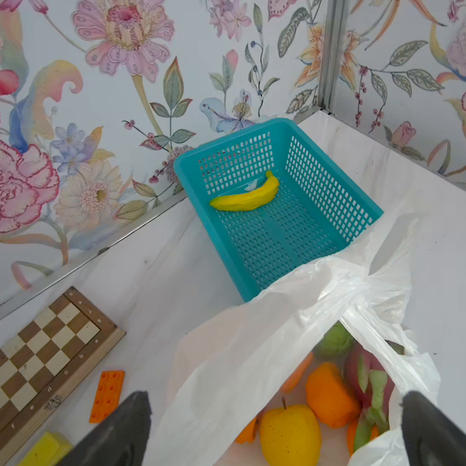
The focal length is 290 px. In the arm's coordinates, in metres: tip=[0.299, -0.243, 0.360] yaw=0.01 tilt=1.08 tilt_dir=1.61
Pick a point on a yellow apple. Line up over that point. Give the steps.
Yellow apple: pixel (289, 439)
Going straight down, the gripper lands at: (284, 447)
Gap right in the picture ~ 0.006 m
Gap up in the picture ~ 0.007 m
Picture right, in the arm's axes = (cos(yaw), sin(yaw)) = (cos(0.01), sin(0.01)) = (1.000, 0.010)
Picture up, in the arm's axes = (-sin(yaw), cos(yaw)) = (-0.010, 1.000)
Move = gap right * picture right + gap up * picture up = 0.006 * (1.000, 0.010) + 0.007 * (-0.010, 1.000) = (0.006, 0.007) m
Target = tip + move = (0.299, -0.243) + (0.006, 0.007) = (0.305, -0.236) m
Distance to move = sqrt(0.006**2 + 0.007**2) = 0.009 m
Lined up before moving (within 0.02 m)? 0.009 < 0.02, so yes
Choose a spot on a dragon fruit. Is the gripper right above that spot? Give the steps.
Dragon fruit: pixel (369, 378)
Going straight down, the gripper lands at: (284, 447)
Gap right in the picture ~ 0.105 m
Gap up in the picture ~ 0.064 m
Picture right, in the arm's axes = (cos(yaw), sin(yaw)) = (cos(0.01), sin(0.01)) = (1.000, 0.010)
Picture up, in the arm's axes = (-sin(yaw), cos(yaw)) = (-0.010, 1.000)
Move = gap right * picture right + gap up * picture up = 0.105 * (1.000, 0.010) + 0.064 * (-0.010, 1.000) = (0.104, 0.065) m
Target = tip + move = (0.299, -0.243) + (0.104, 0.065) = (0.403, -0.178) m
Distance to move = sqrt(0.104**2 + 0.065**2) = 0.123 m
Lined up (within 0.02 m)? 0.123 >= 0.02, so no
